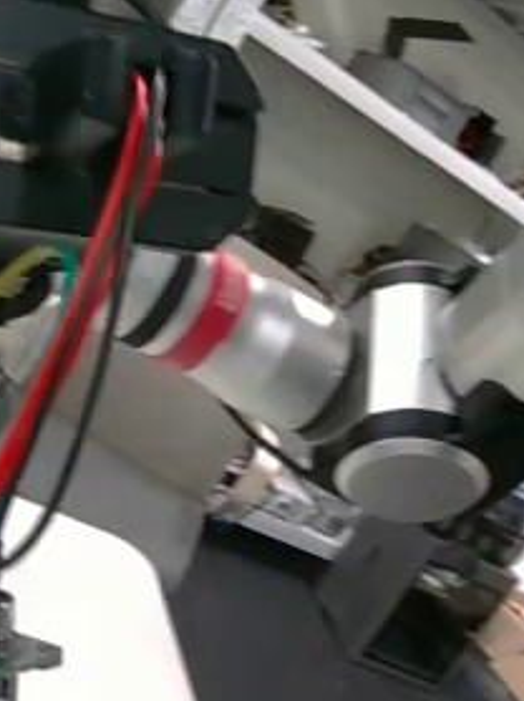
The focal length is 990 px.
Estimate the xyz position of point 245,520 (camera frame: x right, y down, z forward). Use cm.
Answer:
(-5.3, 55.6, 318.3)

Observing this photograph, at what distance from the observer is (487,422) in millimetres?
520

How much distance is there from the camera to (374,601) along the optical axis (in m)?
3.12

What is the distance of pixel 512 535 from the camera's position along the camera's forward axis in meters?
3.06

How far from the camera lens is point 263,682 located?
8.551 ft

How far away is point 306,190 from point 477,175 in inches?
24.95

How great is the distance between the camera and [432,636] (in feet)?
10.50

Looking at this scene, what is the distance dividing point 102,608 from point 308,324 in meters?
0.45

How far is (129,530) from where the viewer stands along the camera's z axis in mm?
1835

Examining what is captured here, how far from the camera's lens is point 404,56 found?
308.5cm

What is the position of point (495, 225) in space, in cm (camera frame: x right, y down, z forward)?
(83.6, -44.2, 358.7)

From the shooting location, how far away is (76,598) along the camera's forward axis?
34.76 inches

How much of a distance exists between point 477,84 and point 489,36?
0.15 meters

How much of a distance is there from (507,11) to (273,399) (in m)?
2.89

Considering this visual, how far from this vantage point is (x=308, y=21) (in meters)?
2.95

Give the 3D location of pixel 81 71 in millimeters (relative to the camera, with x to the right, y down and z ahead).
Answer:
(-42, -65, 237)

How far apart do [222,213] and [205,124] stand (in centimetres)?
2.6
